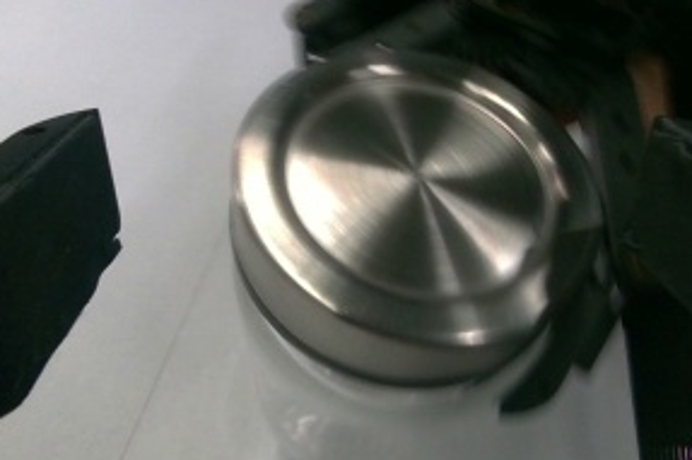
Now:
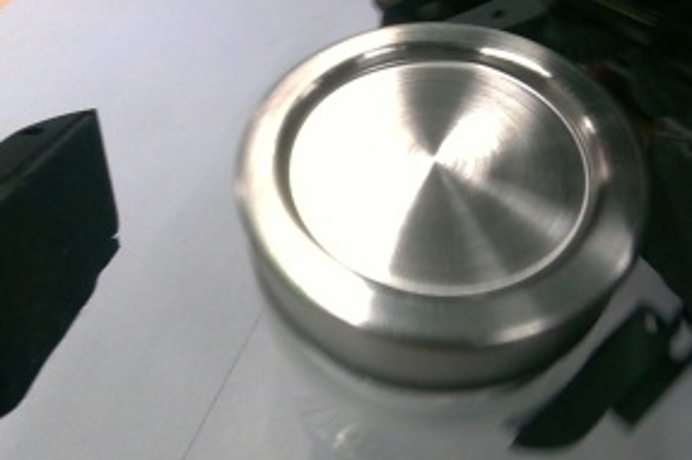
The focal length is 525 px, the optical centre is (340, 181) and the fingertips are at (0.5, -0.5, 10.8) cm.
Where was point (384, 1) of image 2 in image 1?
[304, 23]
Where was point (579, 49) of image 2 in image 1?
[486, 52]
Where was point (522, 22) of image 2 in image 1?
[437, 34]
